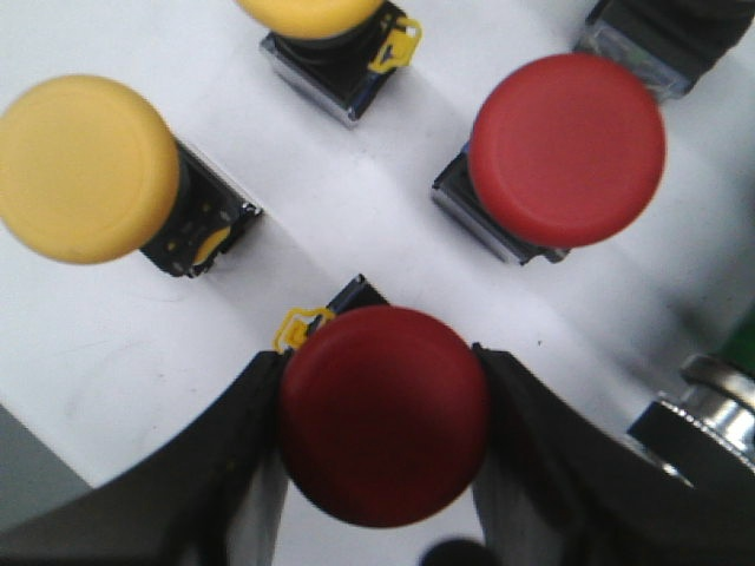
Which of the red button at x=568, y=144 or the yellow button at x=87, y=152 could be slid right, as the camera sees it, without getting any closer to the other?

The red button

To make the yellow button at x=87, y=152's bounding box enclose the red button at x=568, y=144 as well, do you extend it on the left or right side?

Right

